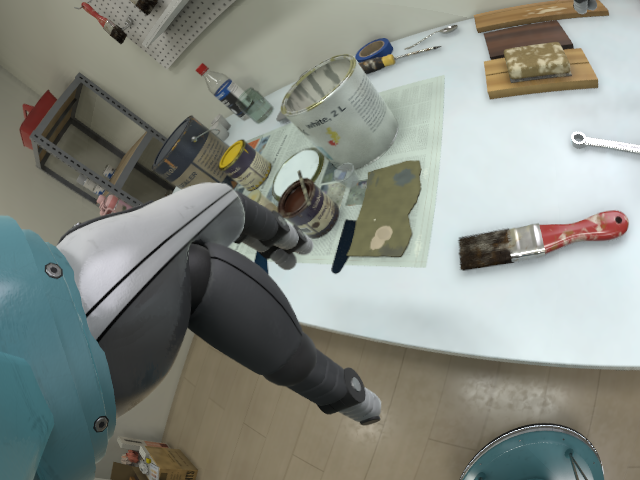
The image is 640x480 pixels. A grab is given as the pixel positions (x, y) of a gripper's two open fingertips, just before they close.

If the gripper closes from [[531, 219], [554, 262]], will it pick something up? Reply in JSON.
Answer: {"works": true}

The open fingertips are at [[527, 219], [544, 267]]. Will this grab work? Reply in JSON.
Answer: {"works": true}

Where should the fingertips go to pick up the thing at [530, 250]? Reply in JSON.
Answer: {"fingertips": [[539, 217], [550, 265]]}

